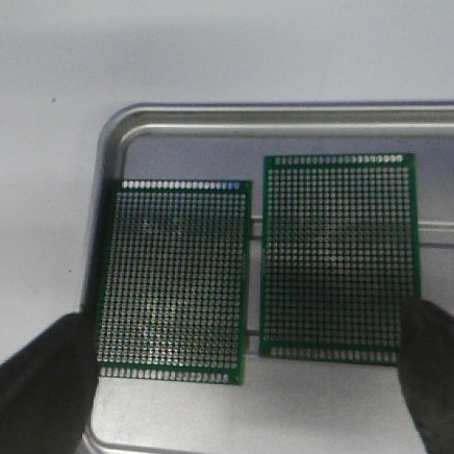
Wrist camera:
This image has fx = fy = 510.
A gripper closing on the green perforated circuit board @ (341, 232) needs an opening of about 6 centimeters.
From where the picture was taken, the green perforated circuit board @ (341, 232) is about 20 centimeters away.
